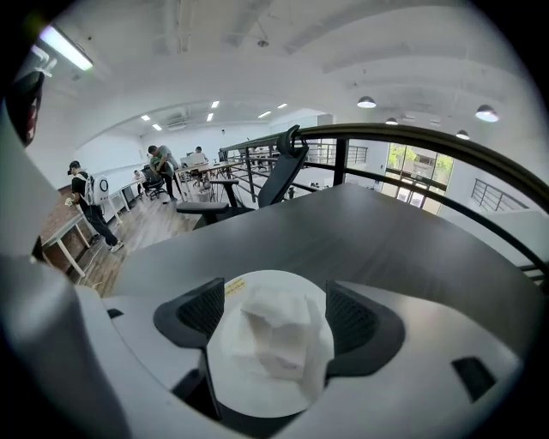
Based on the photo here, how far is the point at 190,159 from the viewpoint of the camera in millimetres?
2805

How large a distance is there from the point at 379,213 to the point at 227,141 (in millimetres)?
7544

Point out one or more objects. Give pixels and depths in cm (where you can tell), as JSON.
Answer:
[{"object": "dark grey worktop", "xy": [360, 232], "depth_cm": 24.1}, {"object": "crumpled white paper tissue", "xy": [276, 339]}]

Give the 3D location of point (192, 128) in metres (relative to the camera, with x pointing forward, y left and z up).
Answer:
(5.323, 4.313, 4.844)

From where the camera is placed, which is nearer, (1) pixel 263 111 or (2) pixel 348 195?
(2) pixel 348 195

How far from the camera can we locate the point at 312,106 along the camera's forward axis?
3.62 m

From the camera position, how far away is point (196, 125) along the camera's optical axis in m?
5.29

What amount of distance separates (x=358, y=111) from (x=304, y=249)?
23.374 feet

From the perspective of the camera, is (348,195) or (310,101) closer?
(348,195)

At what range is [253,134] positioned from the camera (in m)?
6.02

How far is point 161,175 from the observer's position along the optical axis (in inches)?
100.94

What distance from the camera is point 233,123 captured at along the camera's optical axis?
18.363 ft

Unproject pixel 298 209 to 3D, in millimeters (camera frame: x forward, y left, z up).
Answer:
(334, -64, 27)

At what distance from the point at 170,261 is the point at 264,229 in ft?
0.66

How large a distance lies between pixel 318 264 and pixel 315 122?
6.75m

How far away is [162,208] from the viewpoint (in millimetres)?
2551

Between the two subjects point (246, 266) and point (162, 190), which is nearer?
point (246, 266)

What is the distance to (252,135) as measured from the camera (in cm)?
604.7
